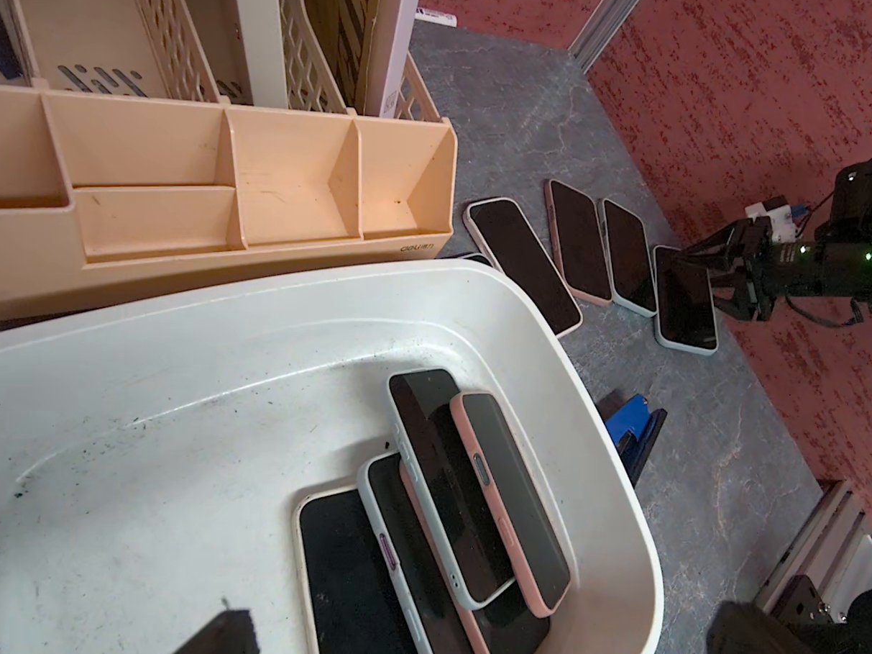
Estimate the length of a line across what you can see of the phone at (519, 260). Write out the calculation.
Physical size: about 15.3 cm
Endpoints: (482, 200), (564, 334)
Size in pixels = sqrt((564 - 482)^2 + (334 - 200)^2) = 157 px
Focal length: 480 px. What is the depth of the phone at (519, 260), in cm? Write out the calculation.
Depth = focal length * physical size / size in pixels = 480 * 15.3 / 157 = 46.8 cm
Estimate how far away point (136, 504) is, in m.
0.259
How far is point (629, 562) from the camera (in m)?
0.340
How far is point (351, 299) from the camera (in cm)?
31.3
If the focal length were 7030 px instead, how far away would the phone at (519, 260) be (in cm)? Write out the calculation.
Depth = focal length * physical size / size in pixels = 7030 * 15.3 / 157 = 685.1 cm
